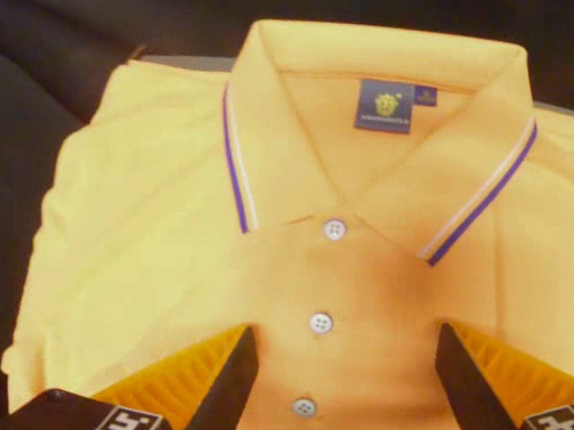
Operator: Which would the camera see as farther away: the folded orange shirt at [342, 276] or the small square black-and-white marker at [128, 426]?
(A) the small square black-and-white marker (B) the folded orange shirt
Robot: B
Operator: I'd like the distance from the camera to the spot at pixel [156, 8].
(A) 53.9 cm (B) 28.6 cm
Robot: A
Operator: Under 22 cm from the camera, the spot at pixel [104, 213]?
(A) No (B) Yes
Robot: B
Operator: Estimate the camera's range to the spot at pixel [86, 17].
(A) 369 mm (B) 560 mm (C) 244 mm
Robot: B
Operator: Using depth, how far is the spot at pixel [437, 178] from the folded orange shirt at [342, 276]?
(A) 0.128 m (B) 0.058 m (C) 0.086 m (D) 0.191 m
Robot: B
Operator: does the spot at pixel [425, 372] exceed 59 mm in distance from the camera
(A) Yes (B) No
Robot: A
